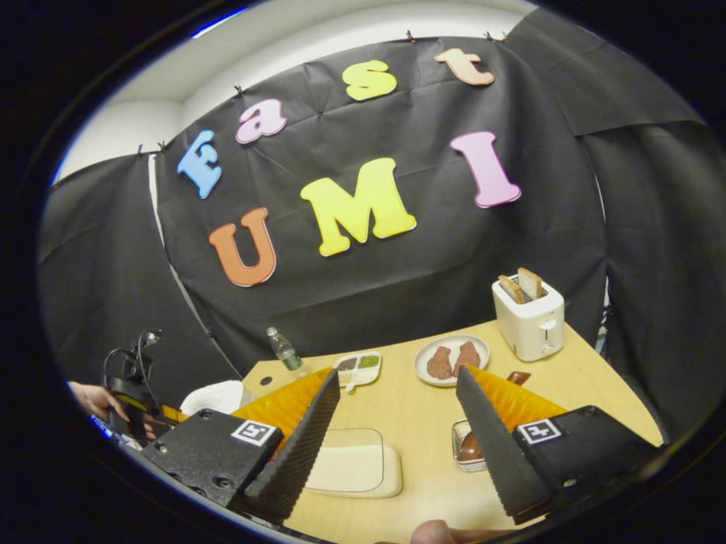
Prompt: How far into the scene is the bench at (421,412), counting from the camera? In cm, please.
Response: 45.0cm

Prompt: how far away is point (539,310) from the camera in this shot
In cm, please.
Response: 40.2cm

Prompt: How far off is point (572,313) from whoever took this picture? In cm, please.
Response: 71.8cm

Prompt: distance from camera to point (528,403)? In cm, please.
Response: 7.7cm

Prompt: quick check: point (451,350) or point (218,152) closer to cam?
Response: Point (451,350)

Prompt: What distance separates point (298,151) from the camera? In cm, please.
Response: 81.5cm

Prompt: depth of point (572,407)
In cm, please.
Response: 25.5cm

